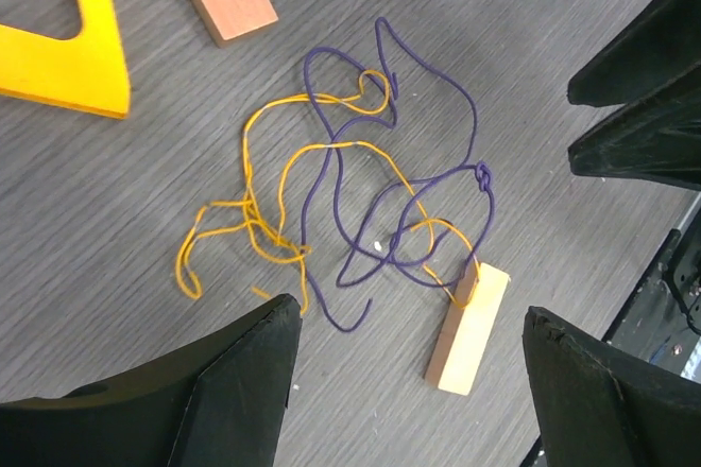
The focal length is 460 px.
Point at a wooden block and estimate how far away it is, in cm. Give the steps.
Position in the image: (468, 329)
Edges: (444, 391), (489, 264)
Span in the image = sqrt((489 - 444)^2 + (391 - 264)^2) = 135 px
Physical span ≈ 7.6 cm
Depth = focal length * physical span / span in the image = 460 * 7.6 / 135 = 25.9 cm
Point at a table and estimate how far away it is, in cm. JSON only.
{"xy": [97, 191], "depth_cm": 17.3}
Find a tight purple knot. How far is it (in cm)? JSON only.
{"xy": [482, 178], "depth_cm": 27.1}
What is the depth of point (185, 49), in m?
0.183
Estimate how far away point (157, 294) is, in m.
0.188
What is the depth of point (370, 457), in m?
0.252
